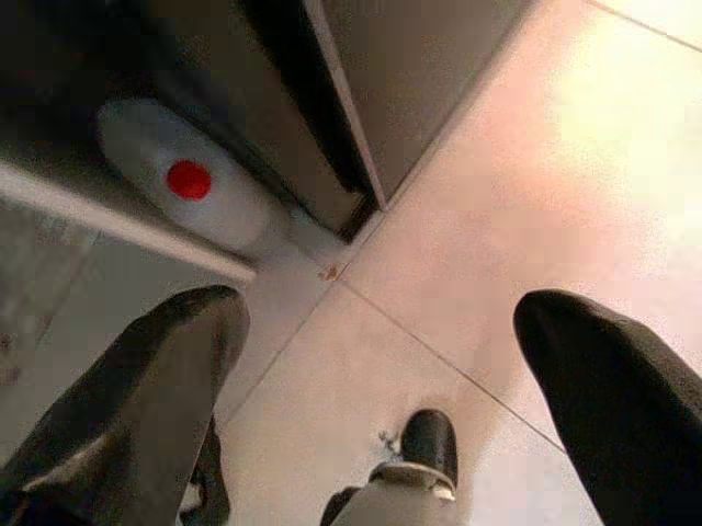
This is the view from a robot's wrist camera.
1. Does the gap between the lens and the red-capped jug at pixel [197, 193] exceed 78cm?
No
2. How far is the point at [195, 301] from where the picture was taken in centimeters?
8.4cm
3. Does the point at [127, 391] fall at a range of less than 2.7cm from the camera?
No
4. Is the point at [640, 207] less than 90cm from the camera?
Yes
5. How far from the camera would you say the point at [533, 156] is in centimeters?
63.4cm
6. In this photo, does the point at [601, 39] lie less than 30cm from the point the shot was taken from?
No
7. Which is farther out, the point at [419, 307] or the point at [144, 174]?
The point at [419, 307]
